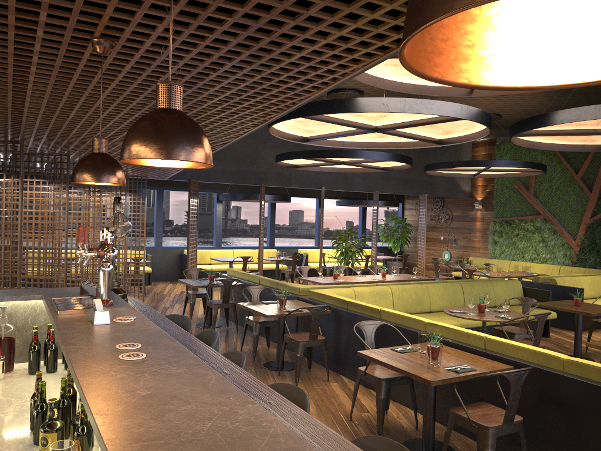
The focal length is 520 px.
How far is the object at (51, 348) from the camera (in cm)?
308.7
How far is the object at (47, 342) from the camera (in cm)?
323.2
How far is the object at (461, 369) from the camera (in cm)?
403.9
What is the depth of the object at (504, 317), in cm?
636.5
